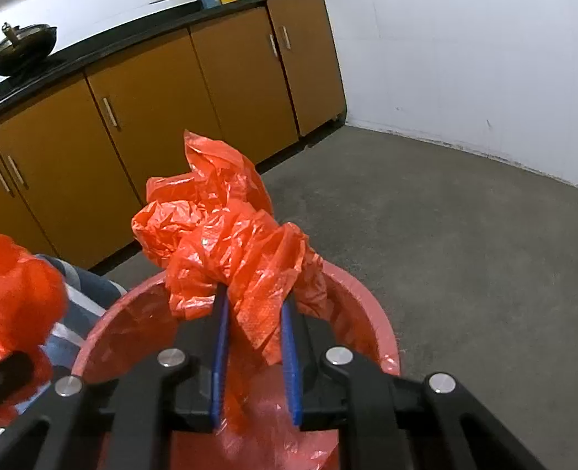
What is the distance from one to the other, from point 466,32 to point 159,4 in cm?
144.4

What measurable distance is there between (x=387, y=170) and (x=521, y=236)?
2.024 feet

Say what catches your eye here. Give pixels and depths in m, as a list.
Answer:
- basin (367, 308): 0.259 m

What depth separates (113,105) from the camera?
3.157 feet

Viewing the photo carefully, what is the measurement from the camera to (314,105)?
152.9 centimetres

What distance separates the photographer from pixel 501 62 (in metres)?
0.953

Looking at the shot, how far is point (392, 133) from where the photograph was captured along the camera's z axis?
61.39 inches

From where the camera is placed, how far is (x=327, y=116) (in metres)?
1.616

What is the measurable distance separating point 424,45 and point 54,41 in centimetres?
147.6

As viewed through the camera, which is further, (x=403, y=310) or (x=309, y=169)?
(x=309, y=169)

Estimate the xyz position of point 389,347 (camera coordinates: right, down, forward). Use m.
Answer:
(0.072, 0.080, 0.225)

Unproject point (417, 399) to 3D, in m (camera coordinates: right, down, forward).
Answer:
(0.032, 0.040, 0.071)

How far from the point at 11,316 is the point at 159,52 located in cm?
115.3

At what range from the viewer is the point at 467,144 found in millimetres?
1282

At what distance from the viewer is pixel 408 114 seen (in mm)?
1427

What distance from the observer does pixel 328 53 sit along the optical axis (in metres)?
1.472

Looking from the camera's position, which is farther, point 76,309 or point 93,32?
point 93,32
